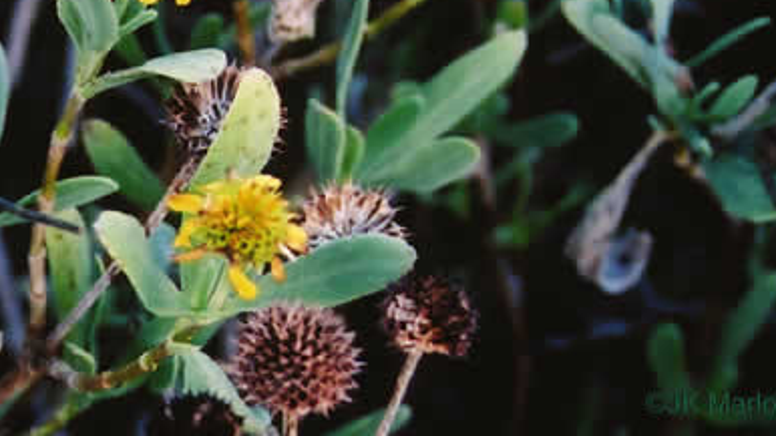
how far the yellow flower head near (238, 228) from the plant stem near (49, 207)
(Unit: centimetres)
About 5.0 cm apart.

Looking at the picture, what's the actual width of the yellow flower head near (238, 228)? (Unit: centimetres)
2.4 cm, roughly.

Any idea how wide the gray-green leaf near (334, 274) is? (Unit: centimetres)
1.1 cm wide.

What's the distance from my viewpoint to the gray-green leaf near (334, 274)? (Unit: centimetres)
Estimated at 32.7 cm.

